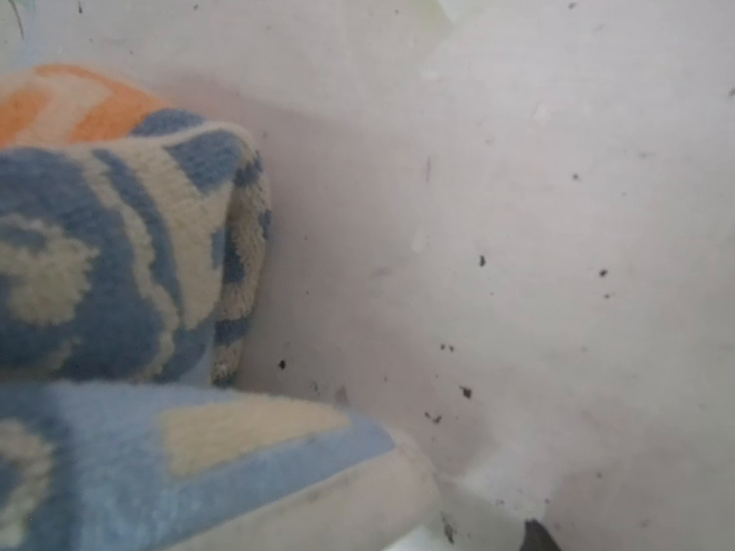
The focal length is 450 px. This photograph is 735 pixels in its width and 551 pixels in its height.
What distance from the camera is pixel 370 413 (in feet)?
0.37

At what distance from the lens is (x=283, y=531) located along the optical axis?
6.3 centimetres

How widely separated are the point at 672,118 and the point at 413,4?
6.6cm

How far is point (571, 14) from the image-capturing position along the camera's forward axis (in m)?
0.10

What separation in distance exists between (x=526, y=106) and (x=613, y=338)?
0.05 m

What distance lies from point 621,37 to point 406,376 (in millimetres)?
85

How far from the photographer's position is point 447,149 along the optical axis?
0.11m

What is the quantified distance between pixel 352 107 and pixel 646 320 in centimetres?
8.5

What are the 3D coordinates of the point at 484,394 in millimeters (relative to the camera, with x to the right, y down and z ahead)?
(27, 26, 99)

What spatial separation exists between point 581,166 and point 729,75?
0.101 ft

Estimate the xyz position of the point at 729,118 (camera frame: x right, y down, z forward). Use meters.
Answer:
(0.071, -0.029, 0.081)

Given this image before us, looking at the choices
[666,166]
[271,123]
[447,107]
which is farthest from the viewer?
[271,123]

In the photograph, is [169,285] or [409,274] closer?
[169,285]

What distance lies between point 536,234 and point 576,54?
3.8cm

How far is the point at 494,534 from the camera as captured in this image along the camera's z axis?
0.10 metres

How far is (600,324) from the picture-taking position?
0.09m

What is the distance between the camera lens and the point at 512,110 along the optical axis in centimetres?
10.0

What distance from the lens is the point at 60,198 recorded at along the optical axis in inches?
2.95

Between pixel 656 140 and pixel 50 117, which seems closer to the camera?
pixel 656 140

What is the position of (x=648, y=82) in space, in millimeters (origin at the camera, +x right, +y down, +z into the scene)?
(59, -37, 88)

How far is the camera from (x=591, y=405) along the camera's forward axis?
89 millimetres

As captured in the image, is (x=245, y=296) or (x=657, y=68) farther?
(x=245, y=296)

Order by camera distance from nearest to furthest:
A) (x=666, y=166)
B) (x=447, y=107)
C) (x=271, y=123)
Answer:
1. (x=666, y=166)
2. (x=447, y=107)
3. (x=271, y=123)
